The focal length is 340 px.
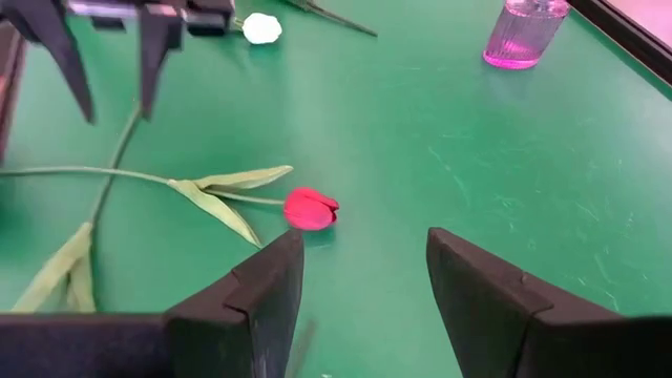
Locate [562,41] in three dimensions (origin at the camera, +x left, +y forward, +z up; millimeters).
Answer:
(-300, 444, 191)

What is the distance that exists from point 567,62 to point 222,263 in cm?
46.5

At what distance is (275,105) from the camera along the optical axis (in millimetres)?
378

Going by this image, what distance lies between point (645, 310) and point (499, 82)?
10.38 inches

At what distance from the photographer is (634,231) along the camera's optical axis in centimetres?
30.1

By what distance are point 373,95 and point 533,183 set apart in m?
0.190

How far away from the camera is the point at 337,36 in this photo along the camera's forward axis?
446 mm

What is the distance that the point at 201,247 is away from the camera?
291 mm

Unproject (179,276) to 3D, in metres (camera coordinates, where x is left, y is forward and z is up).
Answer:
(0.128, 0.278, -0.074)

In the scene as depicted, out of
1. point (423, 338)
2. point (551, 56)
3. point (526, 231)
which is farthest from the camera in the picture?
point (551, 56)

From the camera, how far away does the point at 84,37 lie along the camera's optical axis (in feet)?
1.461

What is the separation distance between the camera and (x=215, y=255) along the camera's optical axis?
28.7 cm

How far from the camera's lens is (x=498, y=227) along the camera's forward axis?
30.3 cm

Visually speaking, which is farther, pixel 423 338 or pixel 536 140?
pixel 536 140

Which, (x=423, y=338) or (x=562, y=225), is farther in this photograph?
(x=562, y=225)

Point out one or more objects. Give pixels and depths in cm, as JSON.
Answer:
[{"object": "pink vase", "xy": [525, 38], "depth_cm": 38.3}]

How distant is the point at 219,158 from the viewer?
0.341 meters

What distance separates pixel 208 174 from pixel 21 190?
0.175 metres
